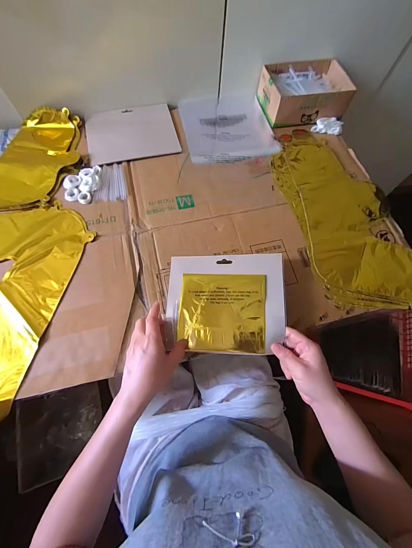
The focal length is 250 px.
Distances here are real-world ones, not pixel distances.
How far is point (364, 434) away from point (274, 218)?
0.373 meters

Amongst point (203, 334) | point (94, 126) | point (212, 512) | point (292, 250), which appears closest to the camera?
point (212, 512)

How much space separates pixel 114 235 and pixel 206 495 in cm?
41.5

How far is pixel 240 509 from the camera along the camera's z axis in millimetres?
262

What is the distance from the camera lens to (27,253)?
17.70 inches

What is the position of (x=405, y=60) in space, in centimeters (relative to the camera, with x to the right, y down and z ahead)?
(84.7, -90.8, 106.3)

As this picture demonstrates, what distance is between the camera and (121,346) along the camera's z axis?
401 millimetres

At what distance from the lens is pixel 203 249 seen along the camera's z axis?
0.466m

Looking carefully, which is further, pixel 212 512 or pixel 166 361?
pixel 166 361

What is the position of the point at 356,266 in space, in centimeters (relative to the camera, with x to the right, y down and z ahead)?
(27.7, -1.3, 46.1)

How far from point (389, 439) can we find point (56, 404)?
38.61 inches

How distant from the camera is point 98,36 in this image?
1.664ft

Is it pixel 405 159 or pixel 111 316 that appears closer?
pixel 111 316

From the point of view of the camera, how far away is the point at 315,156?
1.850 feet

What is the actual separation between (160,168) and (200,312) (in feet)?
1.087

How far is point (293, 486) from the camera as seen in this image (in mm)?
278

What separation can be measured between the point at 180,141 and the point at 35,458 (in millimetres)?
955

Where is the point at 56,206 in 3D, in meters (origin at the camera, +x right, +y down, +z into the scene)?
(-0.293, -0.132, 0.490)

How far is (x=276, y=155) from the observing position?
561 mm

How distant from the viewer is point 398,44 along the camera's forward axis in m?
0.618

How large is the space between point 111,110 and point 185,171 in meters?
0.263

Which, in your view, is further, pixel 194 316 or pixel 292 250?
pixel 292 250

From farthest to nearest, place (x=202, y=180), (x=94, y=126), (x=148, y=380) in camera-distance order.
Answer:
(x=94, y=126) > (x=202, y=180) > (x=148, y=380)
